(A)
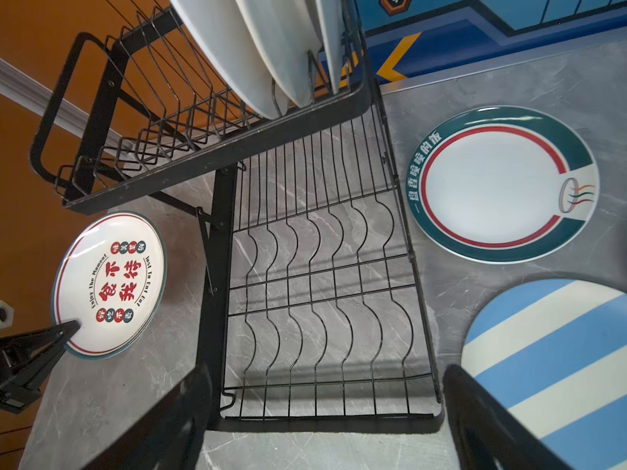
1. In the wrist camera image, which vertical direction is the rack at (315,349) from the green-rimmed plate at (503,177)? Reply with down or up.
down
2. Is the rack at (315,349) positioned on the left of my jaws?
Yes.
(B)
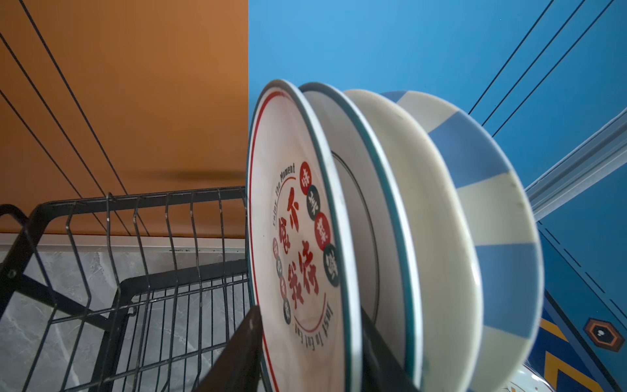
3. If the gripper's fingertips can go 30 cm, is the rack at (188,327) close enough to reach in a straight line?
No.
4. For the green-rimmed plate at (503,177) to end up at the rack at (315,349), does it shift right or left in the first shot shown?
left
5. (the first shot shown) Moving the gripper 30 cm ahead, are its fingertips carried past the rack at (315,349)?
Yes.
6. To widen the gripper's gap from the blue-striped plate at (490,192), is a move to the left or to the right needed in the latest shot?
left
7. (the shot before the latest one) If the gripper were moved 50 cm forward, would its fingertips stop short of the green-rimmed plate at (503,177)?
No.
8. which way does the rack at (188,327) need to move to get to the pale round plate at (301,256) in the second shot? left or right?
right
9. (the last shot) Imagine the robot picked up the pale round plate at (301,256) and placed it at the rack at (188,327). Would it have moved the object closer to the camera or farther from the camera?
farther
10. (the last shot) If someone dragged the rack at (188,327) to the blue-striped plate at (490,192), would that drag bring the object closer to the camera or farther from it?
closer
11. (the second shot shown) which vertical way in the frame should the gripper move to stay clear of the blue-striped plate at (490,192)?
down
